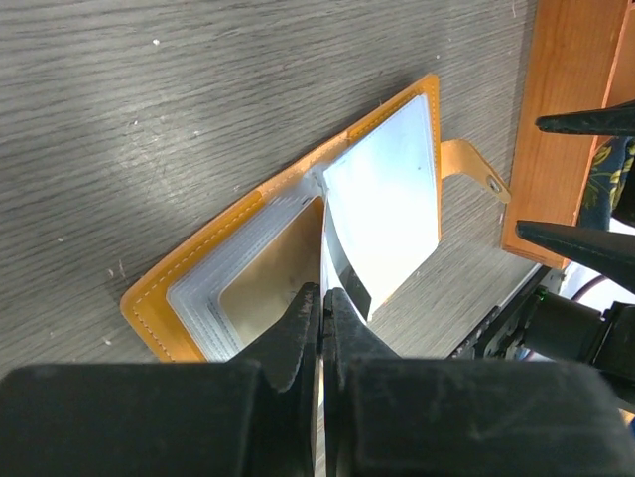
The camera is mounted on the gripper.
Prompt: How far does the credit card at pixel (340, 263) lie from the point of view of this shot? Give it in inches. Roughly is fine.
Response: About 7 in from the camera.

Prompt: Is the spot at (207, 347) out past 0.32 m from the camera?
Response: no

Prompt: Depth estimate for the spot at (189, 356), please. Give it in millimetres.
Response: Approximately 142 mm.

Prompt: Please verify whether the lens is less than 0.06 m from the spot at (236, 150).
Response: no

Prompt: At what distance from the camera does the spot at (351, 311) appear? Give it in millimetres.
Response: That's 113 mm.

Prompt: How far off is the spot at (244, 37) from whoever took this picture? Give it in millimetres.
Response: The camera is 128 mm from the spot at (244, 37).

